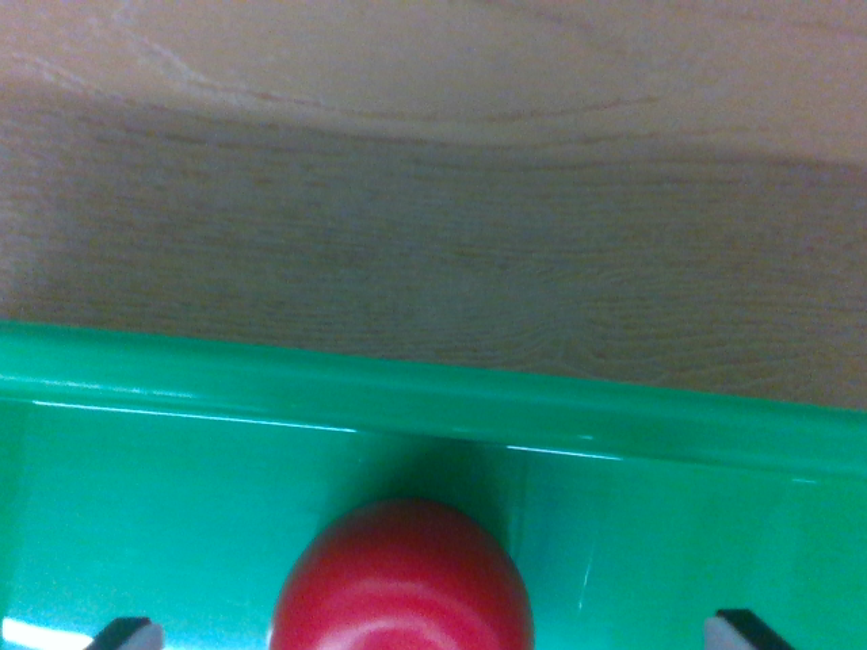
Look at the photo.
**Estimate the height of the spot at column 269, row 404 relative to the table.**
12.9 cm

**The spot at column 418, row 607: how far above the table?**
7.1 cm

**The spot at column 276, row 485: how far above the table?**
0.0 cm

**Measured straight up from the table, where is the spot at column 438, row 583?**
6.8 cm

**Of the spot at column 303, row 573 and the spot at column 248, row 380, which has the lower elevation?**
the spot at column 303, row 573

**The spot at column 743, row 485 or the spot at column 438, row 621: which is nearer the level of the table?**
the spot at column 743, row 485

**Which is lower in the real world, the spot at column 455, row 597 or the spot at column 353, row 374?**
the spot at column 455, row 597

